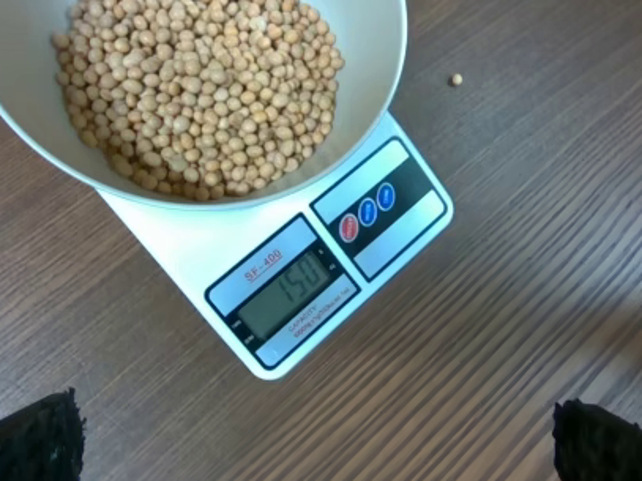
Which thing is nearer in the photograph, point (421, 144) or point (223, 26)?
point (223, 26)

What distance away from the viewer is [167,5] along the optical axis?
0.243 metres

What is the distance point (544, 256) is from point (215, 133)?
0.738 feet

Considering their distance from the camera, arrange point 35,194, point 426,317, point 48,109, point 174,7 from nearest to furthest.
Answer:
point 48,109 < point 174,7 < point 35,194 < point 426,317

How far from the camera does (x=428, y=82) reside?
12.90 inches

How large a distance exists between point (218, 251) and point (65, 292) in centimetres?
8.3

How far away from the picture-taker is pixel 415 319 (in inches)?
12.05

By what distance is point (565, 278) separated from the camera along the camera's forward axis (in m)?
0.331

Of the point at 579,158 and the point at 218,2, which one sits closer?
the point at 218,2

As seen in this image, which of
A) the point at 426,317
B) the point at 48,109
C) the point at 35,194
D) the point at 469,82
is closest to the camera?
the point at 48,109

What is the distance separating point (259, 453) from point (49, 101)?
0.201m

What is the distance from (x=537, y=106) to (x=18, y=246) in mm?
326

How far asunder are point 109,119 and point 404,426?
0.227 meters

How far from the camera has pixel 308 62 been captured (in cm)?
25.4

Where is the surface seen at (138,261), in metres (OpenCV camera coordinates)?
(-0.098, 0.011, 0.276)

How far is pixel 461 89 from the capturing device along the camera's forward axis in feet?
1.091

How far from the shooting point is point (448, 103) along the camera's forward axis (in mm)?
329

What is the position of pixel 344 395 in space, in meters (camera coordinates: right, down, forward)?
(0.014, 0.088, 0.291)

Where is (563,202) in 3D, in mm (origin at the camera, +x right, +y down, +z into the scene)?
(163, -25, 338)

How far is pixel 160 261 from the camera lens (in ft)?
0.840

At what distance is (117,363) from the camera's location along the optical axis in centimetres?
26.8

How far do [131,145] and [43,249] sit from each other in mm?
84

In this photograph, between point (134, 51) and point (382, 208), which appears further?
point (382, 208)
